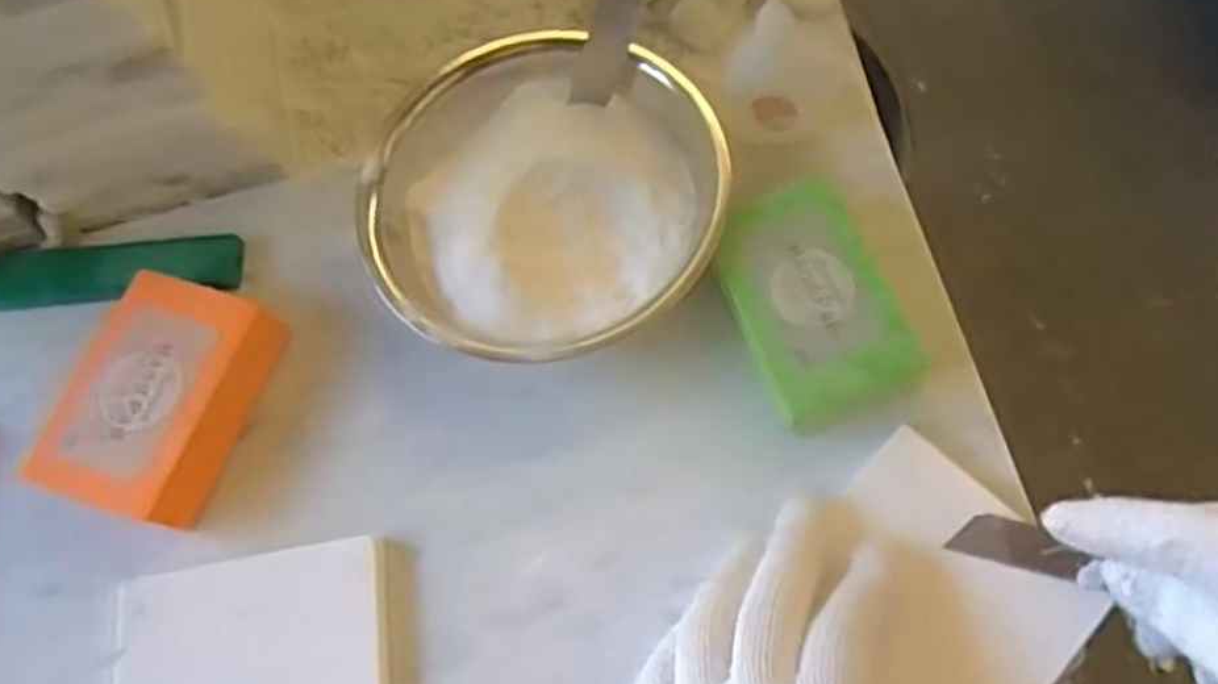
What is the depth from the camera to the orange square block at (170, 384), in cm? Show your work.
Opposite edges: (212, 288), (102, 509)
Physical size parallel to the image plane ≈ 10.1 cm
Size in the image = √((212 − 102)² + (509 − 288)²) = 247 px
Focal length ≈ 980 px
Distance = focal length × physical size ÷ size in the image = 980 × 10.1 ÷ 247 = 40.1 cm
